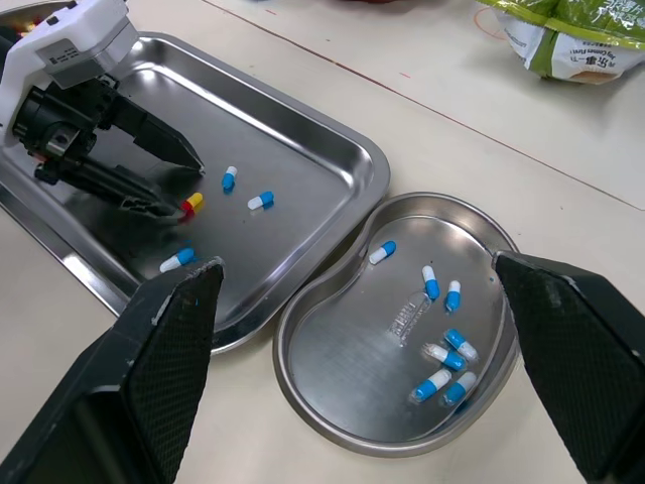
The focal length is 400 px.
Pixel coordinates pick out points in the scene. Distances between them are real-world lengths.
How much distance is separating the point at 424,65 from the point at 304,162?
190 mm

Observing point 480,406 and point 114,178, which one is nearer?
point 480,406

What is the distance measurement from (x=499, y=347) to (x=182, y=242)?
0.693ft

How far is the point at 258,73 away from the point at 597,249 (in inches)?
12.95

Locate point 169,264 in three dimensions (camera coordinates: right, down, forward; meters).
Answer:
(-0.100, 0.014, 0.254)

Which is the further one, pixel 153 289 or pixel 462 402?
pixel 462 402

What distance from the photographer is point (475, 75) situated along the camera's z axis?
15.64 inches

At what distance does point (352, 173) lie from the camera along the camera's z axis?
30.4 centimetres

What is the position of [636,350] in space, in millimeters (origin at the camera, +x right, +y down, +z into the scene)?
(47, 16, 58)

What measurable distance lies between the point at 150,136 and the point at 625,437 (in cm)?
30.0

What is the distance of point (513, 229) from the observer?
283 millimetres

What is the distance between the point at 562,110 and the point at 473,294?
23.9 cm

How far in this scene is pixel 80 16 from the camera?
180 millimetres

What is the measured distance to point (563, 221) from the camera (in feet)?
0.951

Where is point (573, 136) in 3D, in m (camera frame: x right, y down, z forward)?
(0.225, -0.095, 0.348)

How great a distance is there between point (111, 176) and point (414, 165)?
219 mm

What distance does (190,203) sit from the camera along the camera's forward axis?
28.2 cm

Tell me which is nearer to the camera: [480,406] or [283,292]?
[480,406]

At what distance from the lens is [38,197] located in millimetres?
279

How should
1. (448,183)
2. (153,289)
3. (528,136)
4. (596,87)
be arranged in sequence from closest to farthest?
(153,289) < (448,183) < (528,136) < (596,87)

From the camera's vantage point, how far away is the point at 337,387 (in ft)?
0.703

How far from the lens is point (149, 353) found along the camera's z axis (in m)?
0.063

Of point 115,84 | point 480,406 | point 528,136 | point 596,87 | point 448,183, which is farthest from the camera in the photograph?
point 596,87
